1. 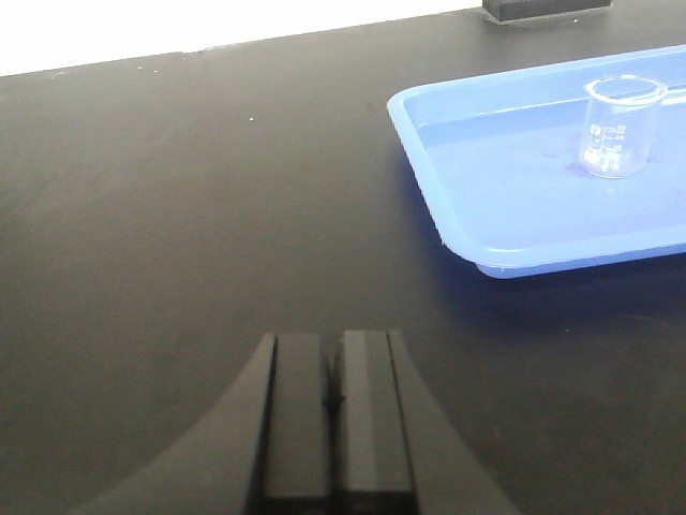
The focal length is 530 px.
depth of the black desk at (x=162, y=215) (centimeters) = 42.4
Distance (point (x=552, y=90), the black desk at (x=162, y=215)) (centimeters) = 35.5
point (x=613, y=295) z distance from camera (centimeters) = 29.1
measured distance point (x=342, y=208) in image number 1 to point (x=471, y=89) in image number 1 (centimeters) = 17.8
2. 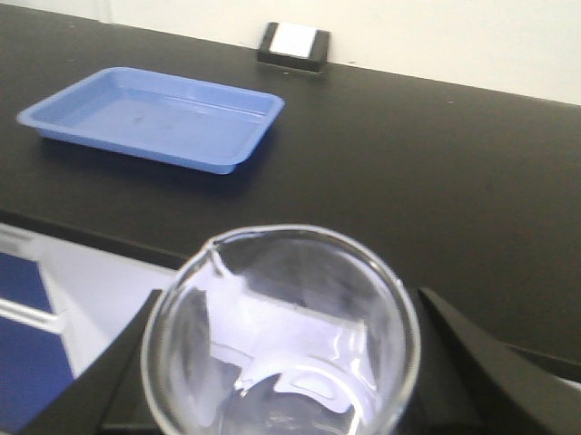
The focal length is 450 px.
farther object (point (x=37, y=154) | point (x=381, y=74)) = point (x=381, y=74)
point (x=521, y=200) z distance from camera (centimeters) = 62.2
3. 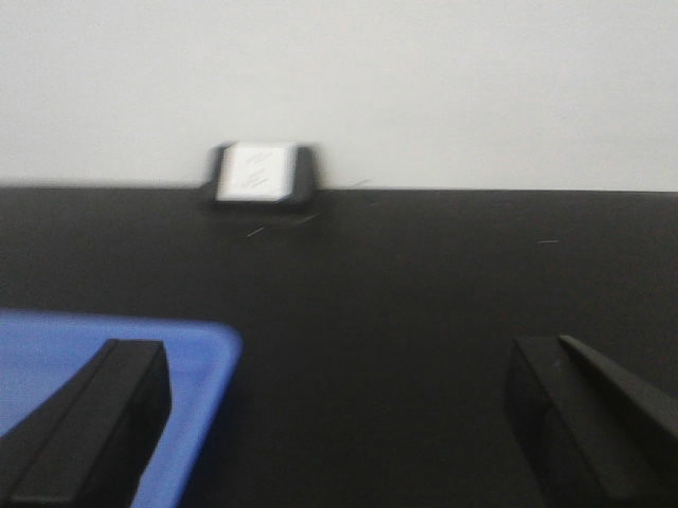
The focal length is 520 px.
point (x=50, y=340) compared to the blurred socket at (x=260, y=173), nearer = point (x=50, y=340)
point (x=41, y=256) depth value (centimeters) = 65.2
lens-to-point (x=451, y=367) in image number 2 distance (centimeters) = 9.2
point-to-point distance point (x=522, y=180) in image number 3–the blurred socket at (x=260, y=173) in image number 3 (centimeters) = 35.2
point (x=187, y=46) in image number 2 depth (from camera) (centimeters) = 106.1
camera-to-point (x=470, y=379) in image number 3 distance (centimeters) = 43.6
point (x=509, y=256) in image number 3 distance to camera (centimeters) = 57.8
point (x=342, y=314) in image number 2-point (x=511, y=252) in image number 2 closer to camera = point (x=342, y=314) in image number 2
